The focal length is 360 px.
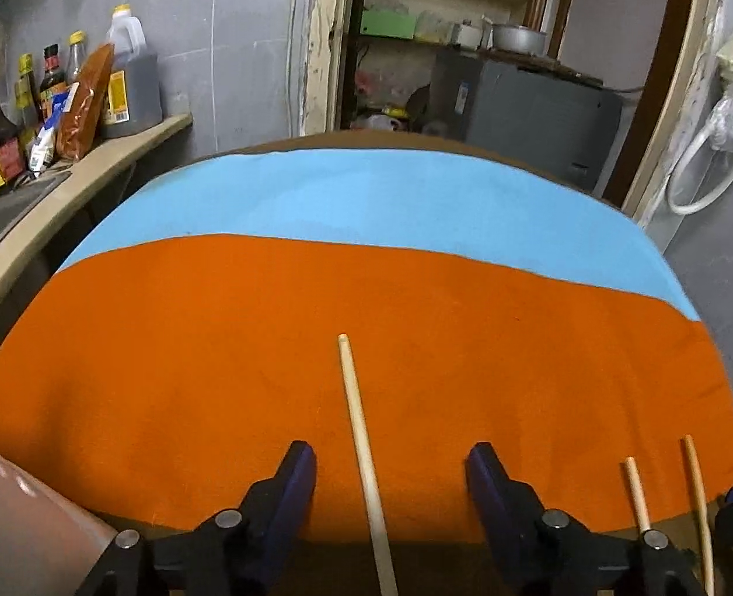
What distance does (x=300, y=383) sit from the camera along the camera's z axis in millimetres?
137

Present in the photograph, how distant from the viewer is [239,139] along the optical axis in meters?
0.591

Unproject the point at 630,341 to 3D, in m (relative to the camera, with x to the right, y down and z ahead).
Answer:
(0.158, 0.020, 0.173)

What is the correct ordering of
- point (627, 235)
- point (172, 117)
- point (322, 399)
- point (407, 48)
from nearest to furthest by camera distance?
point (322, 399) → point (627, 235) → point (172, 117) → point (407, 48)

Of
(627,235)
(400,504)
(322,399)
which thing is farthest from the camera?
(627,235)

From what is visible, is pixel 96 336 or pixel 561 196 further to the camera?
pixel 561 196

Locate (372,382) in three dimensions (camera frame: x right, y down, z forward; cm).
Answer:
(0.2, 3.3, 14.0)

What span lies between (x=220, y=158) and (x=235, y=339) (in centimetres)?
23.2

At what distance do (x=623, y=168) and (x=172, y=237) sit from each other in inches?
36.00

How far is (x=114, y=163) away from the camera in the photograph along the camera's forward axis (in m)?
0.369

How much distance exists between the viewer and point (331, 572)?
8.8 cm

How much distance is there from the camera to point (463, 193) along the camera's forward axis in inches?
10.28

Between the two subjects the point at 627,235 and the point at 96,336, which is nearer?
the point at 96,336

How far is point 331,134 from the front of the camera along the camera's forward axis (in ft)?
1.155

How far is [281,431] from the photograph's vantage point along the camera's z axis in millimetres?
123

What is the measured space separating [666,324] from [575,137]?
0.960m

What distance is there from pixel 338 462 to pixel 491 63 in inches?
39.17

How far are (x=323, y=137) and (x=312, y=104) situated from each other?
28.6 cm

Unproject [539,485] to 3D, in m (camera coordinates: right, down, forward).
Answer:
(0.066, 0.070, 0.112)

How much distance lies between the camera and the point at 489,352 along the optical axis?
156 mm

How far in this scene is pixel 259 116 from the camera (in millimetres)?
566

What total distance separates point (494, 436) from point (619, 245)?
245 mm

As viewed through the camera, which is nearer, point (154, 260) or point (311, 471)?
point (311, 471)
